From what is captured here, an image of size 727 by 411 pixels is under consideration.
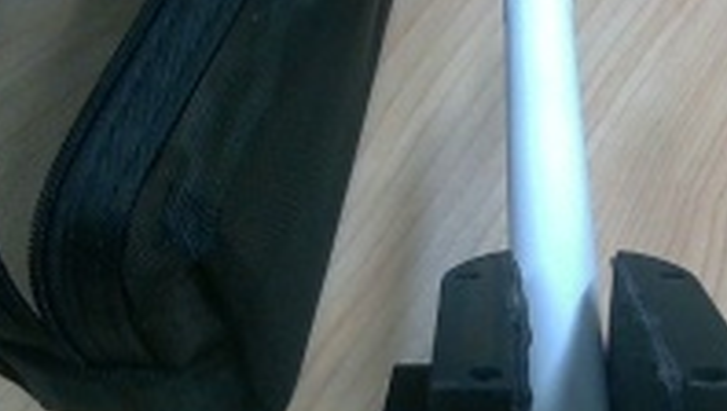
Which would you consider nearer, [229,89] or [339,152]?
[229,89]

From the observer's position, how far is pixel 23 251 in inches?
5.24

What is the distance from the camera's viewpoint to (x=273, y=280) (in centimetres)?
14.5

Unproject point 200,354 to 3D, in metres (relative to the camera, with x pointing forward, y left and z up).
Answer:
(0.141, 0.027, -0.026)

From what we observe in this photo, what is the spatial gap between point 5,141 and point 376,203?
85 millimetres

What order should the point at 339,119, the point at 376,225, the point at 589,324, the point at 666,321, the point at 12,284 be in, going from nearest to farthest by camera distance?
1. the point at 666,321
2. the point at 589,324
3. the point at 12,284
4. the point at 339,119
5. the point at 376,225

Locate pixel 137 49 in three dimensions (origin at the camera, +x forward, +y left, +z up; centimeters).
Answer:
(13.5, 3.4, 2.4)

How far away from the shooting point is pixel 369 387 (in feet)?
0.554

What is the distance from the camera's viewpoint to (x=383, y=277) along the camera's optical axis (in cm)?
18.5

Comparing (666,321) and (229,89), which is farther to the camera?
(229,89)

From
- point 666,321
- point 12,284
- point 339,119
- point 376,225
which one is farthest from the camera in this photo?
point 376,225

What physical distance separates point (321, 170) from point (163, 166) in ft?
0.138

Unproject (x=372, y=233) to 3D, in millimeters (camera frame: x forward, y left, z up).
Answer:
(193, -3, -7)

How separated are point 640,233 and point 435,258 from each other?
4.9 centimetres

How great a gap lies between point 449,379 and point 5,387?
0.451ft

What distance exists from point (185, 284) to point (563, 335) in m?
0.059

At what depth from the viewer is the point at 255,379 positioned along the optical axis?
152 millimetres

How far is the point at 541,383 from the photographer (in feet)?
0.312

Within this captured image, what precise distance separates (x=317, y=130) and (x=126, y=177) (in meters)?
0.045

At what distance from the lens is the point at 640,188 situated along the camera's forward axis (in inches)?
7.48

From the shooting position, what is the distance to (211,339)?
0.454 feet

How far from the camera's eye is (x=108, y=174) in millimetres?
125

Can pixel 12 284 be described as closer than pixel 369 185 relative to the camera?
Yes
